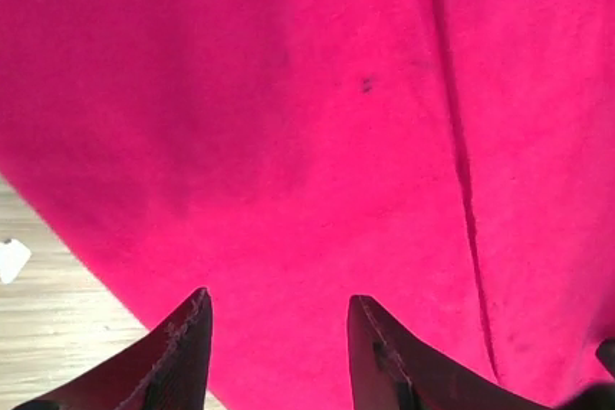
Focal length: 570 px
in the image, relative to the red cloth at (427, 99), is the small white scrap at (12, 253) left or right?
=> left
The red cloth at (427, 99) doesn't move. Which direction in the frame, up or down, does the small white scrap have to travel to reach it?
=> up
